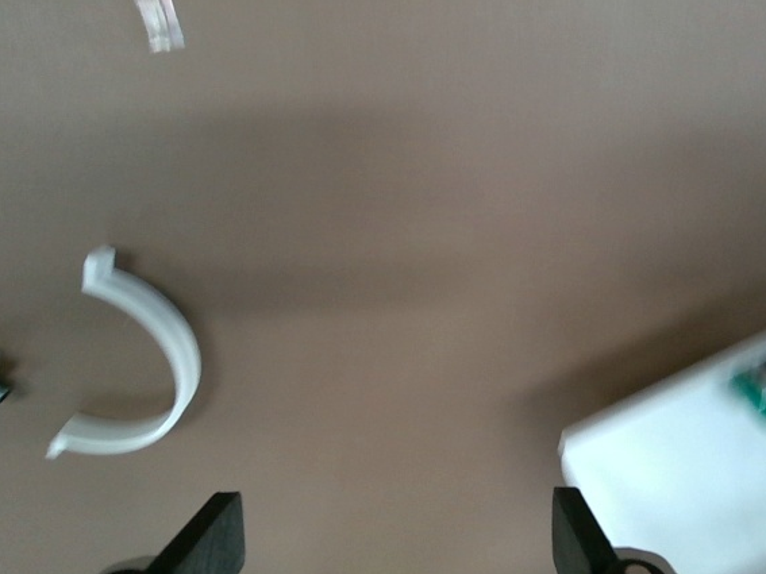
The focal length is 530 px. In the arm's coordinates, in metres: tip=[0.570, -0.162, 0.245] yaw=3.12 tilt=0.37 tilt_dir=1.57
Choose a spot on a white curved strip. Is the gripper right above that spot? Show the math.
White curved strip: at (92, 435)
Going straight down, the gripper lands at: (416, 238)
Error right in the image ≈ -0.283 m
Error up in the image ≈ -0.165 m
Image right, in the arm's axes = (cos(yaw), sin(yaw)) = (cos(3.12), sin(3.12)) = (-1.000, 0.022)
Image up, in the arm's axes = (-sin(yaw), cos(yaw)) = (-0.022, -1.000)
Move = error right × image right + error up × image up = -0.283 × (-1.000, 0.022) + (-0.165) × (-0.022, -1.000) = (0.287, 0.159) m
Goal = tip + move = (0.570, -0.162) + (0.287, 0.159) = (0.857, -0.003) m
Distance to move = √(0.287² + 0.159²) = 0.328 m
Lined up (within 0.02 m)? 0.328 ≥ 0.02, so no
